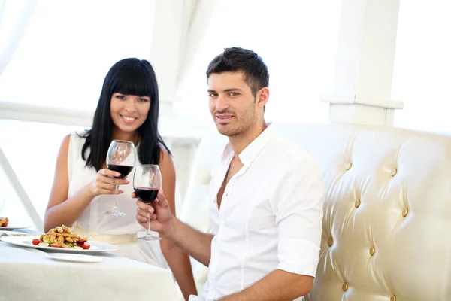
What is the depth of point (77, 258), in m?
2.949
